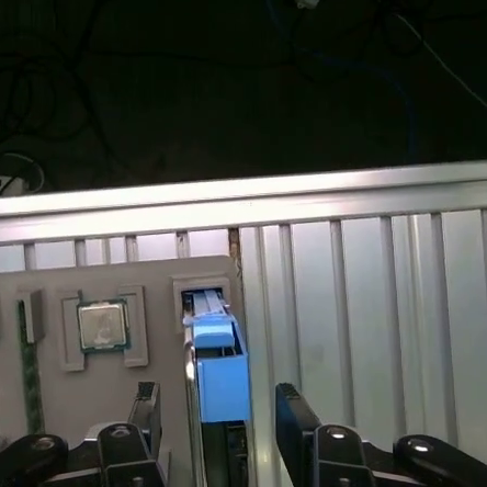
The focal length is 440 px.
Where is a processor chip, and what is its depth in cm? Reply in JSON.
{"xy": [101, 319], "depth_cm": 31.6}
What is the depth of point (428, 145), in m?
1.179
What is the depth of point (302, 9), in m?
1.164
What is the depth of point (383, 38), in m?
1.171
